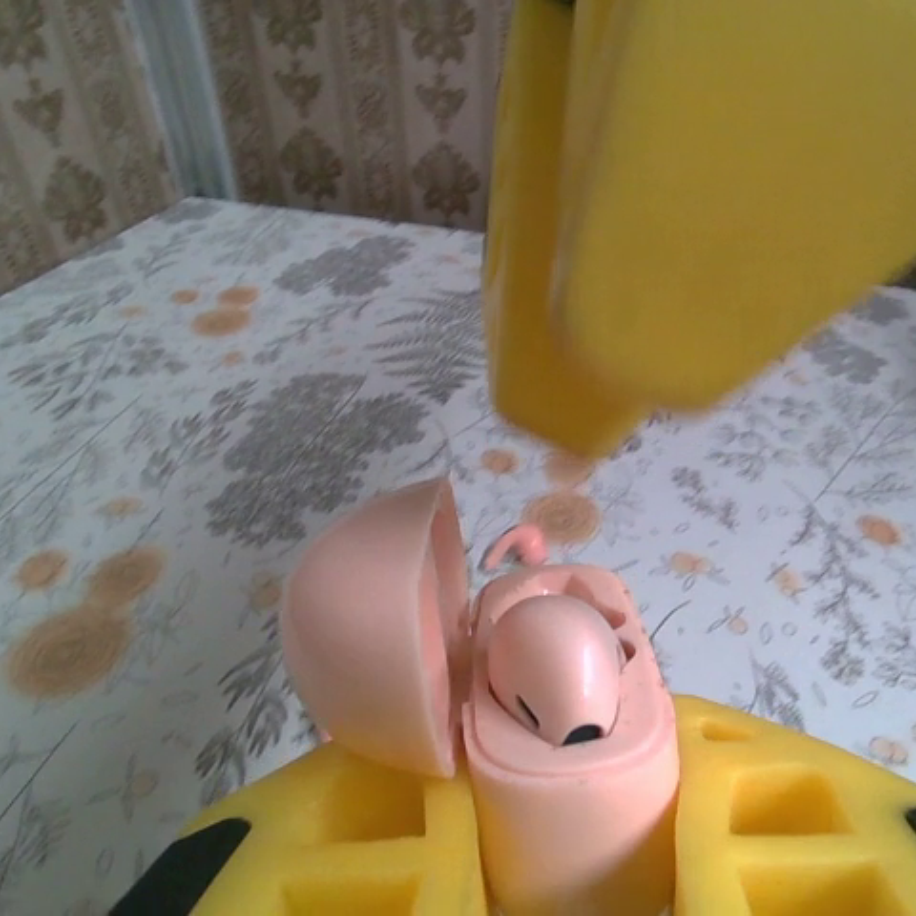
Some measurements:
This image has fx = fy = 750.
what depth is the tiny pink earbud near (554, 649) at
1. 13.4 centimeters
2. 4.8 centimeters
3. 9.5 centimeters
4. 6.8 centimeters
4.

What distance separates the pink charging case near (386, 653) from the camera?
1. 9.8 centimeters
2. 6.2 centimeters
2.

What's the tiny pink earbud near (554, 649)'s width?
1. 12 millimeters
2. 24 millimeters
1.

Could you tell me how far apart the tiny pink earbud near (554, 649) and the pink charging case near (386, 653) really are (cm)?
1.5 centimeters

